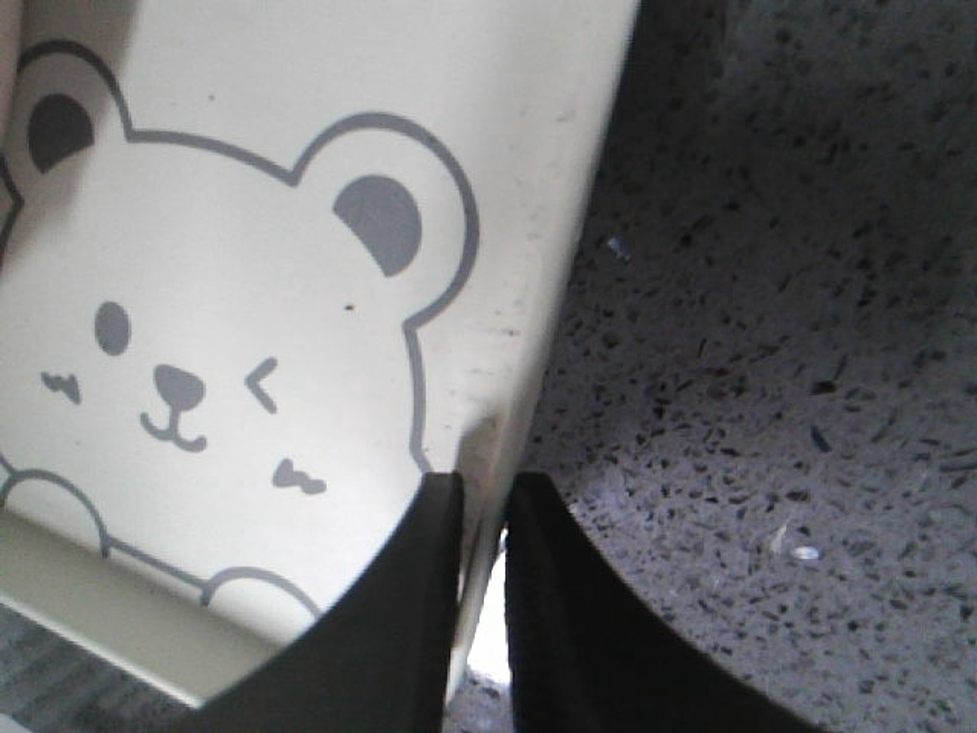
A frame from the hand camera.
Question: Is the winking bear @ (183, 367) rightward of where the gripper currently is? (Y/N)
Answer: N

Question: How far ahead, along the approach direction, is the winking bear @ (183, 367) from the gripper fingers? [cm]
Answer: I'd say 4.6 cm.

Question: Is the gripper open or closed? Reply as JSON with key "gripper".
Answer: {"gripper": "closed"}

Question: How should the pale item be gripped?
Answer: Pinch it gently by its rim.

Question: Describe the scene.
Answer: A pale, raised-edge item printed with a cartoon bear lies at an angle on a dark speckled surface. Two dark gripper fingers reach in from the bottom of the view, on either side of its edge.

